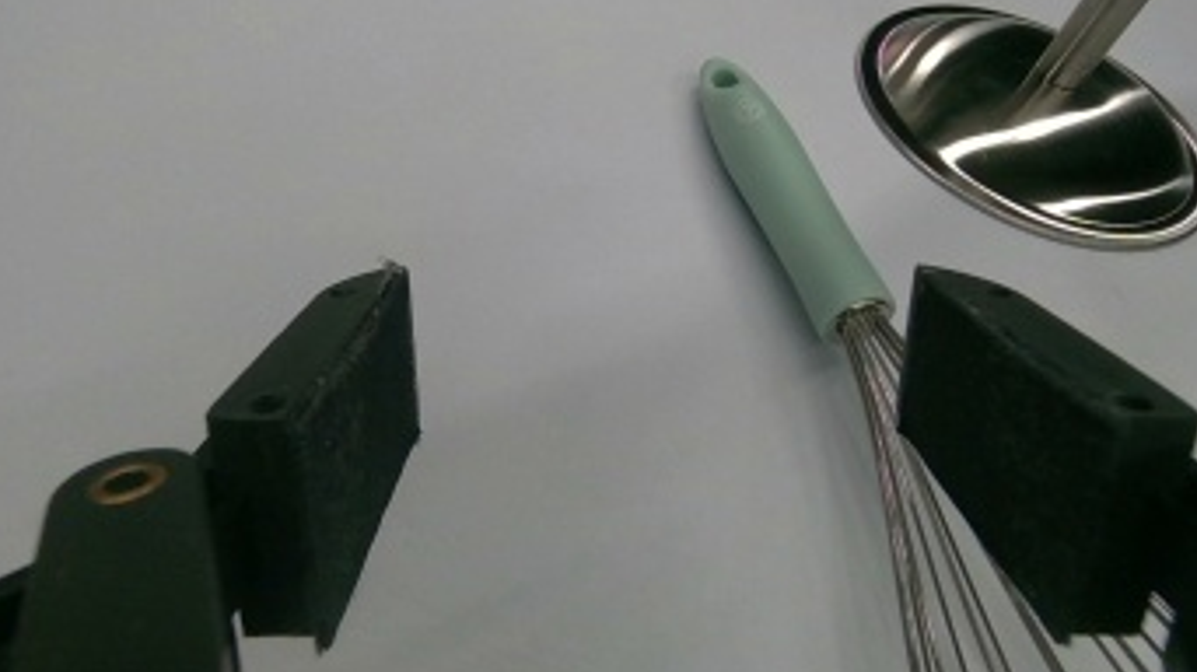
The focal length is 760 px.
Width-wise, the mint-green handle seen at (834, 281) comes in at 2.1cm.
The distance between the lens and the mint-green handle seen at (834, 281) is 20.9cm.
